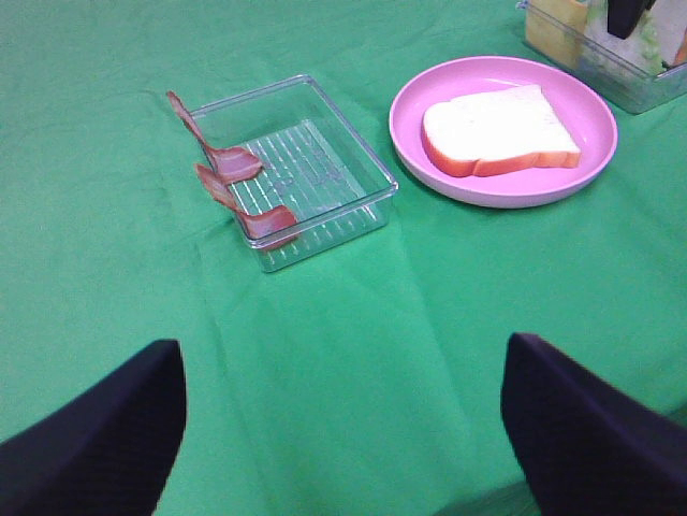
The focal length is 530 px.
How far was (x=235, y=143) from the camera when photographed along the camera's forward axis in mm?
553

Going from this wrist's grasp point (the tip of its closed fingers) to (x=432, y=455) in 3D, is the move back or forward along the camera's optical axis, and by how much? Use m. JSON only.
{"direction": "forward", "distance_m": 0.222}

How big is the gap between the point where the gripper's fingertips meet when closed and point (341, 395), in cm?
26.3

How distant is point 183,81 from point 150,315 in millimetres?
328

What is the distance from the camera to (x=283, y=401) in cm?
37.1

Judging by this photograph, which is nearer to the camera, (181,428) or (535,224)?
(181,428)

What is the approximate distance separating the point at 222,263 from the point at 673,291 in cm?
36.0

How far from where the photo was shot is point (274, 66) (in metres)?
0.65

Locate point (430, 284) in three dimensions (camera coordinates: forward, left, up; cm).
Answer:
(42.7, -7.2, -4.0)

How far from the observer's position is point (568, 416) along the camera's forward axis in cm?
9.1

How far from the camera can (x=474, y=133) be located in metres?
0.51

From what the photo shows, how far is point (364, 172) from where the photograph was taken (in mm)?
483

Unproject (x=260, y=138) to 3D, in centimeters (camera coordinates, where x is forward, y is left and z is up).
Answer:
(55.8, 8.5, 10.2)

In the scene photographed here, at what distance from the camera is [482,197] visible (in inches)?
17.88

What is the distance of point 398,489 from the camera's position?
1.085 ft

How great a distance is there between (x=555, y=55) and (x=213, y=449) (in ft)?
1.79

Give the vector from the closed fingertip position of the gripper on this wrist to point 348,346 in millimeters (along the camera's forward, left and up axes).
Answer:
(275, -5, -52)

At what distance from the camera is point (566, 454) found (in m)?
0.09

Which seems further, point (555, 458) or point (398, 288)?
point (398, 288)

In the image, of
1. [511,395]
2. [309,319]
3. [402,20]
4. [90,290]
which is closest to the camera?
[511,395]

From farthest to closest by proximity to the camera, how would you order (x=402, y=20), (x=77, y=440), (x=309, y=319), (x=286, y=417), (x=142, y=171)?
(x=402, y=20)
(x=142, y=171)
(x=309, y=319)
(x=286, y=417)
(x=77, y=440)

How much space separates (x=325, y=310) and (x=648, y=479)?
1.160 ft

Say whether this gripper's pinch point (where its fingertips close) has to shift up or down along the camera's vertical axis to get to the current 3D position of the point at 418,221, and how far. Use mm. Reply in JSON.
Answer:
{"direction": "up", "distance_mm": 43}

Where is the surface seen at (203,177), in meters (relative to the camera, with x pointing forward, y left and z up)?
(0.394, 0.103, 0.042)

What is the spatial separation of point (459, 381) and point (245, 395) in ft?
0.50

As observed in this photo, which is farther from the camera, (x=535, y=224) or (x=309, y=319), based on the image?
(x=535, y=224)

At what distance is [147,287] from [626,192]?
1.397 ft
